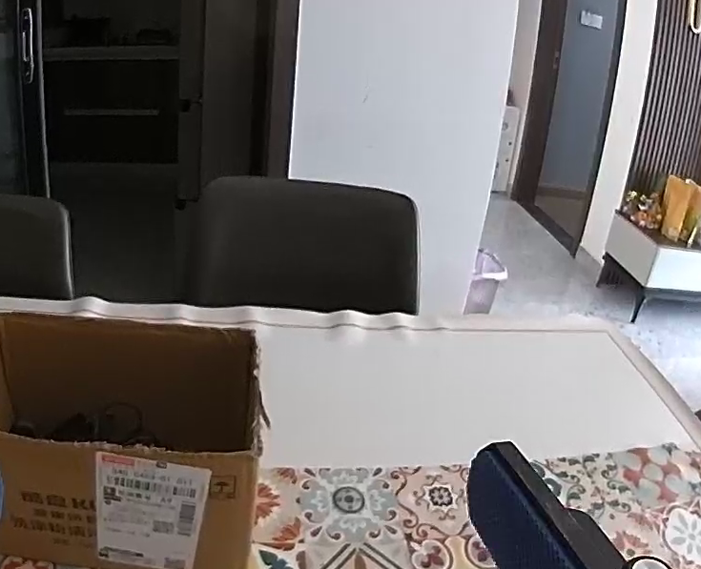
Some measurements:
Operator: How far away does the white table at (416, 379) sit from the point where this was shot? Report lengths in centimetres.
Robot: About 70.8 cm
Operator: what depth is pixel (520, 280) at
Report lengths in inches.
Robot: About 110.0 in
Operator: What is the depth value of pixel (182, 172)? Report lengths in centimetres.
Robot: About 179.3 cm
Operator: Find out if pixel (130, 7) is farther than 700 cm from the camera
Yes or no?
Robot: No
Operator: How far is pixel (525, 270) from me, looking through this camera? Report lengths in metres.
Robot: About 2.900 m
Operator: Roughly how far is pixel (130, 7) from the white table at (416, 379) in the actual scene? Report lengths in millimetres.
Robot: About 3163 mm
